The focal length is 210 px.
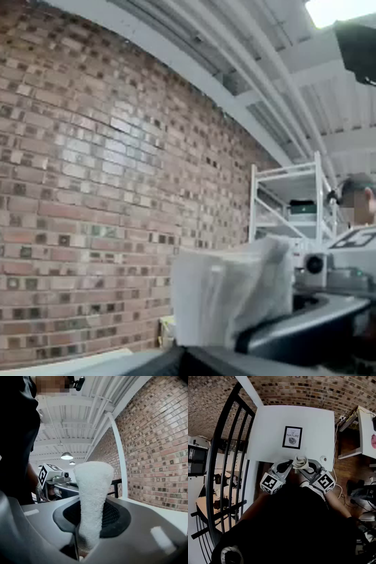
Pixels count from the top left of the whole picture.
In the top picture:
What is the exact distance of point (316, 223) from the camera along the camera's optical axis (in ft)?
4.53

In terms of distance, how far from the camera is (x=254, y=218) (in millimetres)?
1776

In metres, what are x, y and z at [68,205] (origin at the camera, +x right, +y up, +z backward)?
(-0.499, -0.055, -0.793)

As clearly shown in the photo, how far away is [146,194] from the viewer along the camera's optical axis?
3.592ft

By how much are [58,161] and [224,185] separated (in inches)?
46.51

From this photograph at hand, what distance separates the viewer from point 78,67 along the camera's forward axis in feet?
3.06

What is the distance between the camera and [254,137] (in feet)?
7.10

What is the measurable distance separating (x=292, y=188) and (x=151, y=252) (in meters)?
1.50

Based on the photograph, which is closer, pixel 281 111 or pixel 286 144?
pixel 281 111

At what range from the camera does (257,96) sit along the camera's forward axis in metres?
1.93

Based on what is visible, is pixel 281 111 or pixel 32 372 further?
pixel 281 111

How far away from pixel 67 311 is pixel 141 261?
432 mm

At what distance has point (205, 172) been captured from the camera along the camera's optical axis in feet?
4.88

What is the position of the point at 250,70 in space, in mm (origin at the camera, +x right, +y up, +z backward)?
(515, 988, -1666)

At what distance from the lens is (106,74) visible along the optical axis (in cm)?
104.3

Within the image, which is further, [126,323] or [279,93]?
[279,93]

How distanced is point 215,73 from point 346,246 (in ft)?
7.66

